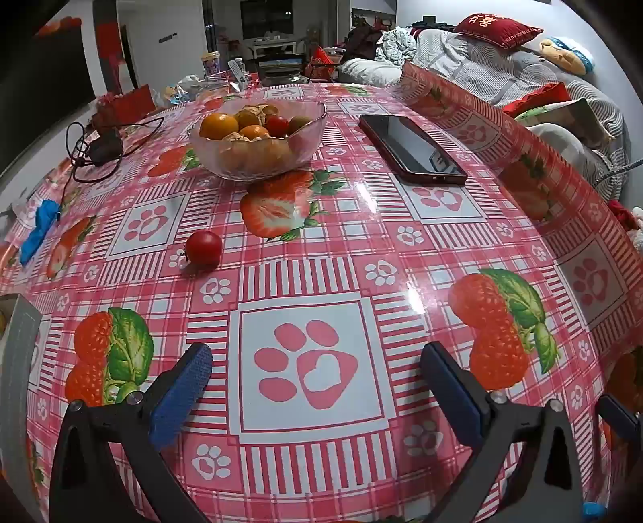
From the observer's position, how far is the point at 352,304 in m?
0.127

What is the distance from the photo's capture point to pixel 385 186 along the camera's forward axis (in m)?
0.188

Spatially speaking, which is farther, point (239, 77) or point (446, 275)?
point (239, 77)

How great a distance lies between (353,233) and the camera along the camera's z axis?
0.156 m

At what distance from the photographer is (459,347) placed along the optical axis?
0.110 m

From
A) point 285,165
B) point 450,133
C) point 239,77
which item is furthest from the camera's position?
point 239,77

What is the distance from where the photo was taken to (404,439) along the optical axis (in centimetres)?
8.6

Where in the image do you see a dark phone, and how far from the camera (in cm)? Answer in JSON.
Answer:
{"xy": [412, 145], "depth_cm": 22.1}

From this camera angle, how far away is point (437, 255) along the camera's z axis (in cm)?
14.5

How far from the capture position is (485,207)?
0.177 metres

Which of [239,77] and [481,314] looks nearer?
[481,314]

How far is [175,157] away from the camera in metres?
0.240

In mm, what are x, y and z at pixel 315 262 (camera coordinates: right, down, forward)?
(0, -7, 143)

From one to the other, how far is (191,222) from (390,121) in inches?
10.34

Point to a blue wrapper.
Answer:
(38, 231)

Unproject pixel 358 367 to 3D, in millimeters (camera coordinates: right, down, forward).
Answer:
(20, 43, 107)

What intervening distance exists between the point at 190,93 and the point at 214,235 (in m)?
0.862

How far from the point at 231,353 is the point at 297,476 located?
0.066 meters

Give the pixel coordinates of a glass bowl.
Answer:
[257, 161]

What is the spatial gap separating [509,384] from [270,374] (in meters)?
0.129
